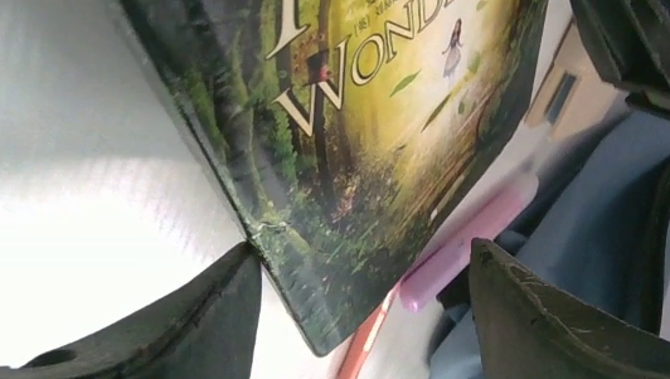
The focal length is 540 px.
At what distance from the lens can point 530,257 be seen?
1.185 feet

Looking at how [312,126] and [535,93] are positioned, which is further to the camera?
[535,93]

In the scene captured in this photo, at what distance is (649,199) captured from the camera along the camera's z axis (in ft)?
1.211

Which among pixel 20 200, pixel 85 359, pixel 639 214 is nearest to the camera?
pixel 85 359

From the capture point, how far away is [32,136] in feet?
0.398

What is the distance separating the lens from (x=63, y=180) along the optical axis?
0.436 feet

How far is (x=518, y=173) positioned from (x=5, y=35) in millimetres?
291

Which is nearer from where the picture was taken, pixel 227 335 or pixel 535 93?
pixel 227 335

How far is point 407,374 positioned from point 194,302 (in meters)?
0.385

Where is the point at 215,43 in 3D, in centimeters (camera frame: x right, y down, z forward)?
(-2.1, -2.6, 9.8)

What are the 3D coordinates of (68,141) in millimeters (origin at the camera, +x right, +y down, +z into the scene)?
(-61, -11, 128)

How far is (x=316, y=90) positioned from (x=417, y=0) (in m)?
0.041

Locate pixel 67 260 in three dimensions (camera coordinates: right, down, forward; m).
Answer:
(-0.071, 0.019, 0.148)

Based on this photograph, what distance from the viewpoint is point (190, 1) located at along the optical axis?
91 mm

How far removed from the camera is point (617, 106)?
39.0 centimetres

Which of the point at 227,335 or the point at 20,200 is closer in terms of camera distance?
the point at 227,335

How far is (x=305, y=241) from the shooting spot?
0.153m

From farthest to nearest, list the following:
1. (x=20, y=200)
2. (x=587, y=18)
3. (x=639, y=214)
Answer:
(x=639, y=214) > (x=587, y=18) > (x=20, y=200)

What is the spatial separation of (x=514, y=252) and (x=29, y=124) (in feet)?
1.063

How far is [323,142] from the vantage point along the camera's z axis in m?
0.137

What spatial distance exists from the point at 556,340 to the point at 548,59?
0.220 m

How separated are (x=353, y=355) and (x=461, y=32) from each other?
0.220 metres

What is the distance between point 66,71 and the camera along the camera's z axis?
0.117 m
